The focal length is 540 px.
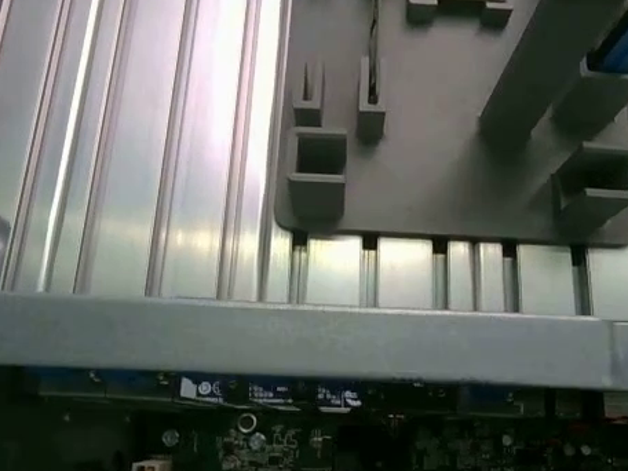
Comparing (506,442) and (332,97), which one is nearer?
(506,442)

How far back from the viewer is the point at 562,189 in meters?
0.300

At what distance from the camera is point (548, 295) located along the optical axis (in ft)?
0.970

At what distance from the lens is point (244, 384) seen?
157 millimetres

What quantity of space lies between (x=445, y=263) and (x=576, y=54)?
4.87 inches

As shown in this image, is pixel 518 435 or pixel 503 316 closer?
pixel 503 316

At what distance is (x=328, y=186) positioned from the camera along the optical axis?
10.91 inches

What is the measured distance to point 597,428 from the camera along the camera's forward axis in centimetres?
24.6

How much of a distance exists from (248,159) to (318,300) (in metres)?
0.097

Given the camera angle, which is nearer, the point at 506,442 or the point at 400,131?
the point at 506,442

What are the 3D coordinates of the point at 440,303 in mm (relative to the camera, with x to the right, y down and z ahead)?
(71, 38, 299)

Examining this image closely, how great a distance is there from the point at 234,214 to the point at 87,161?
0.094 metres

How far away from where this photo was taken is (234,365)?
4.66 inches

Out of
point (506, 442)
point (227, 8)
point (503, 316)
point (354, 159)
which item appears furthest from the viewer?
point (227, 8)

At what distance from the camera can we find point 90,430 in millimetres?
211

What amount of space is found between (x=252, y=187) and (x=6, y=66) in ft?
0.578

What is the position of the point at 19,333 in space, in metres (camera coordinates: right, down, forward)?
(-0.066, 0.022, 0.122)

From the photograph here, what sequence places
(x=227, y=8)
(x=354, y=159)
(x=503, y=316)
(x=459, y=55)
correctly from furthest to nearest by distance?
1. (x=227, y=8)
2. (x=459, y=55)
3. (x=354, y=159)
4. (x=503, y=316)

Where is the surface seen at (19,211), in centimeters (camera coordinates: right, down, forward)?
(-16.9, -1.3, 31.8)

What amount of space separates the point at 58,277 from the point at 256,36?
192 mm

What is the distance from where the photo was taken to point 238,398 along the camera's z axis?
0.166 meters

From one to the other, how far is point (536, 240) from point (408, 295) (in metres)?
0.080

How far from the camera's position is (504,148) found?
1.054ft
